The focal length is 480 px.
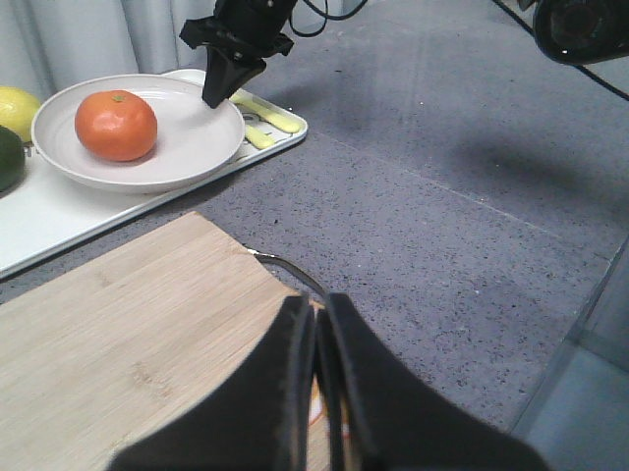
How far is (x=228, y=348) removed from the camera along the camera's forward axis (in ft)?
1.03

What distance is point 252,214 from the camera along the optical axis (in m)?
0.45

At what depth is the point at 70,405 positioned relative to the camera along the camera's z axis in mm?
281

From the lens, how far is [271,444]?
0.06m

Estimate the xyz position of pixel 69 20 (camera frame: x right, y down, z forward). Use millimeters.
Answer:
(-316, -249, 624)

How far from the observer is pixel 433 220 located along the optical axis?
1.464 ft

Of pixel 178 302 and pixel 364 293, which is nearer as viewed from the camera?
pixel 178 302

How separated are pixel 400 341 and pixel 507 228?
0.560ft

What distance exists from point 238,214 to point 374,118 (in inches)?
9.90

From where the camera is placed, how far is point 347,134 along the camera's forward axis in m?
0.58

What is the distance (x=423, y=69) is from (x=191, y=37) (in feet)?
1.38

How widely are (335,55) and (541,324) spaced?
578 millimetres

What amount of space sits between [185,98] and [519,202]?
403mm

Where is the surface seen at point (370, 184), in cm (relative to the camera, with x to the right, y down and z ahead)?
(5.6, -2.9, 49.1)

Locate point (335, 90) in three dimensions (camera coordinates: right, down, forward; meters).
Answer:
(0.029, -0.175, 0.685)

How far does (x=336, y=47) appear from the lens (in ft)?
2.72

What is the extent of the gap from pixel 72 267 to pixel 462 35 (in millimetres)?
764

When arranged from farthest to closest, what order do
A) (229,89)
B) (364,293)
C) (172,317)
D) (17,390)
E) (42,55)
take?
(42,55) > (229,89) > (364,293) > (172,317) > (17,390)

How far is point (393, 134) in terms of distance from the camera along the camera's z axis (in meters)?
0.58

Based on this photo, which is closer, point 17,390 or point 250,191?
point 17,390

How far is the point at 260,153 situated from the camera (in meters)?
0.51

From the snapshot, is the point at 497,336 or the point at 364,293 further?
the point at 364,293

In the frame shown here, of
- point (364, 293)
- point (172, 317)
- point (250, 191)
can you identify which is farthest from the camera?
point (250, 191)
